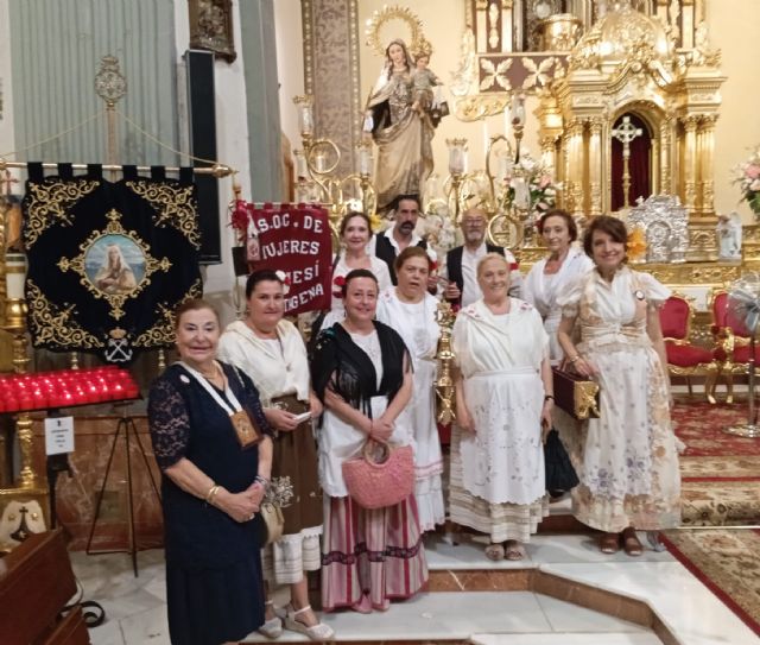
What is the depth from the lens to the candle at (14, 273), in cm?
379.3
